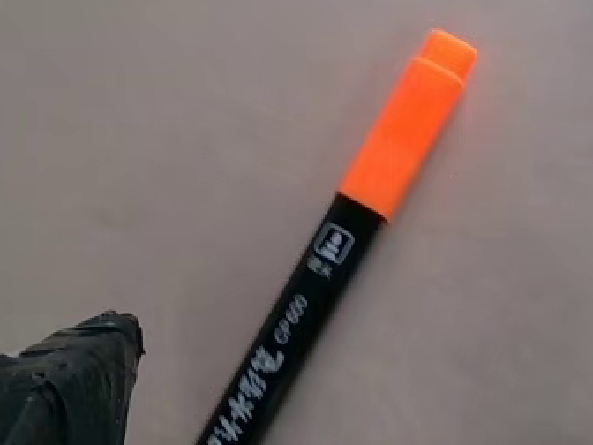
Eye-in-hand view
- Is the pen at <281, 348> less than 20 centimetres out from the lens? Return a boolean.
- True
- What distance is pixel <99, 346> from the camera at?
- 8.7 centimetres
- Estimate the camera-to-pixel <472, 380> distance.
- 11.8 centimetres
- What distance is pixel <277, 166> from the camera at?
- 13.3 centimetres
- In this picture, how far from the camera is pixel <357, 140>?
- 13.3 centimetres
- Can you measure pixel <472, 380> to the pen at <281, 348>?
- 3.3 centimetres
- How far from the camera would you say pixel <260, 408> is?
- 11.8 centimetres
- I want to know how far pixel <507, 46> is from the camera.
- 13.3 centimetres
